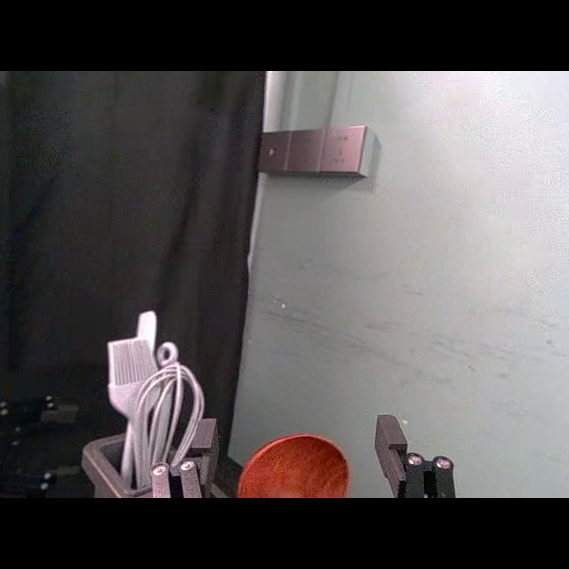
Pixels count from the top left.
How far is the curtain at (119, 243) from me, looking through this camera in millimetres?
It's roughly 803 mm from the lens.
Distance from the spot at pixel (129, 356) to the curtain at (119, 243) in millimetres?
Around 587 mm, point to point.
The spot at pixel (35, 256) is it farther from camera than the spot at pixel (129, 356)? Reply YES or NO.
YES
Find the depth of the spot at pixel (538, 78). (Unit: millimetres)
It's about 587 mm away.
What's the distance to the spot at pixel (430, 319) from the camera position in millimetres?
Somewhere near 698 mm.
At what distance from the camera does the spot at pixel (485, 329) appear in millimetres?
643 mm from the camera.
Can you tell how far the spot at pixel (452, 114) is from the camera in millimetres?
Roughly 662 mm from the viewpoint.
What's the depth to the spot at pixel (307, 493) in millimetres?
Approximately 225 mm.
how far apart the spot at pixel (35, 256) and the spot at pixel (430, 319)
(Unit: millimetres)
roughly 726 mm
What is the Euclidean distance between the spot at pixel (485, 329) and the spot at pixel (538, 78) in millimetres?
That's roughly 380 mm.
